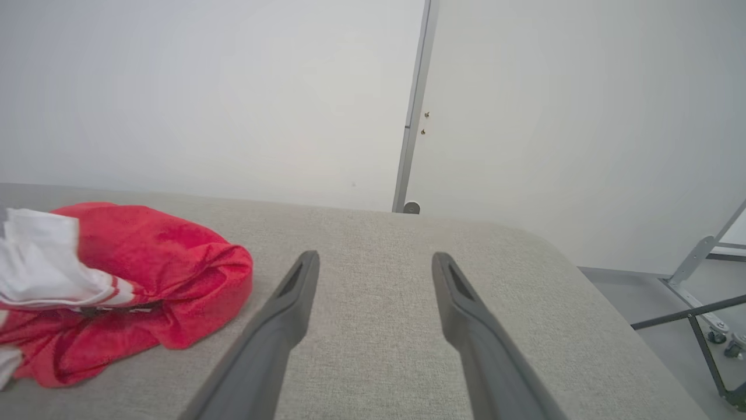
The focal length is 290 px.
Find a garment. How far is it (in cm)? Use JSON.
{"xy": [146, 280], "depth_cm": 18.5}
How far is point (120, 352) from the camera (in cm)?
19.4
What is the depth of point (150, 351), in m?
0.21
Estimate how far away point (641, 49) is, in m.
0.59
